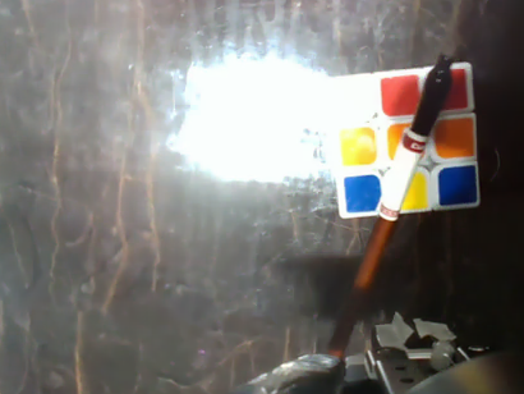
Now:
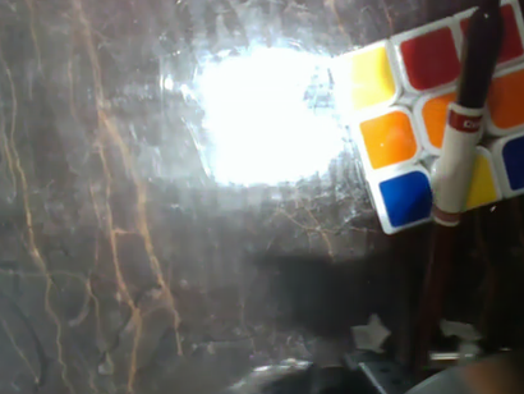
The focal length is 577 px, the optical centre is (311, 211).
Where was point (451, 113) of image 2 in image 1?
[405, 135]
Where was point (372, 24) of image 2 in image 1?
[367, 61]
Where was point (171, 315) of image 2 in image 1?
[154, 255]
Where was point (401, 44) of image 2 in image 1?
[382, 79]
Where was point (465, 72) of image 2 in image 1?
[418, 108]
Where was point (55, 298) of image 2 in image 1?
[61, 221]
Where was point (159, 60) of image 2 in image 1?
[192, 50]
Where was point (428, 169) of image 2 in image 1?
[382, 175]
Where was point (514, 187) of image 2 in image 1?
[441, 203]
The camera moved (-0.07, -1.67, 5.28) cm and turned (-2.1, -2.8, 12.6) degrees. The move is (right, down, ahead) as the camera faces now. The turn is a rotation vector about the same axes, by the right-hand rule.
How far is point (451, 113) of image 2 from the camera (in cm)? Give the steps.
Match in image 1: (405, 135)
Lens distortion: small
Without the rotation = (405, 135) rotated by (2.1, 2.8, -12.6) degrees = (413, 91)
Disparity in x = 413 - 451 = -38 px
Pixels from centre = 413 - 311 = 102 px
Depth = (focal length × move right - pixels from centre × move ahead) / disparity = (577 × (-0.07) - 102 × 5.28) / (-38) = (-40.39 - 538.56) / (-38) = -578.95 / (-38) = 15.2 cm
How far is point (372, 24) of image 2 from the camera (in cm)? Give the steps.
Match in image 1: (367, 61)
Lens distortion: small
Without the rotation = (367, 61) rotated by (2.1, 2.8, -12.6) degrees = (359, 26)
Disparity in x = 359 - 372 = -13 px
Pixels from centre = 359 - 311 = 48 px
Depth = (focal length × move right - pixels from centre × move ahead) / disparity = (577 × (-0.07) - 48 × 5.28) / (-13) = (-40.39 - 253.44) / (-13) = -293.83 / (-13) = 22.6 cm
